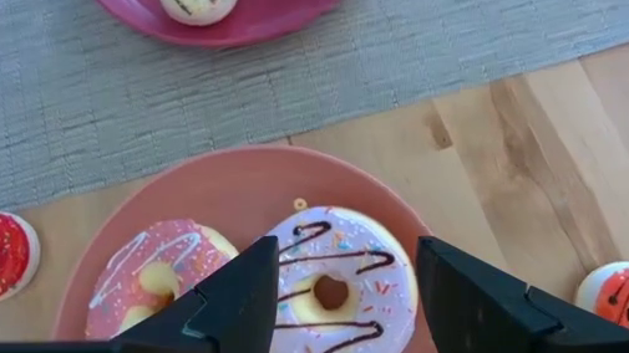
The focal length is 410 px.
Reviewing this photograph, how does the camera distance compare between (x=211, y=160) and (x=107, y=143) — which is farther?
(x=107, y=143)

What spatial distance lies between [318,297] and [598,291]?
0.137m

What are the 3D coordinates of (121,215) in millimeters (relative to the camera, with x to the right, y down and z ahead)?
(-100, 20, 208)

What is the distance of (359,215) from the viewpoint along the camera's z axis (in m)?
0.196

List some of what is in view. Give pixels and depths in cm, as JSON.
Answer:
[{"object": "white-pink sprinkled donut", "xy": [338, 288], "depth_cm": 20.0}, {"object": "pink donut", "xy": [155, 272], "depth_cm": 18.9}, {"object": "orange-red donut", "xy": [628, 298], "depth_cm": 19.0}]

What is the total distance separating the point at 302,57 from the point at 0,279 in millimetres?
210

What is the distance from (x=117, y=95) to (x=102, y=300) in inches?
5.07

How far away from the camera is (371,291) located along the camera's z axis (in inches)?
7.23

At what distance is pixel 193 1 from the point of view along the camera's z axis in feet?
0.789

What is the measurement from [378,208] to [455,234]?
5.1 cm

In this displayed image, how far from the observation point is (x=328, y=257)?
190 millimetres

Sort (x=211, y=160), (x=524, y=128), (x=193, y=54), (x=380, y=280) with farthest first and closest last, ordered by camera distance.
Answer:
(x=193, y=54), (x=524, y=128), (x=211, y=160), (x=380, y=280)

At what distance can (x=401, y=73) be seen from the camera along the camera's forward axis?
24.5 centimetres

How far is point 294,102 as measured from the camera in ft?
0.802

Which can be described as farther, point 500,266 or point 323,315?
point 500,266

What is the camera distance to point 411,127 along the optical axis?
9.31 inches

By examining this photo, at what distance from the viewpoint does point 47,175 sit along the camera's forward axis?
0.244m

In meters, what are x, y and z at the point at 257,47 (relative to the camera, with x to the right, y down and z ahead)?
(-0.035, -0.080, 0.254)
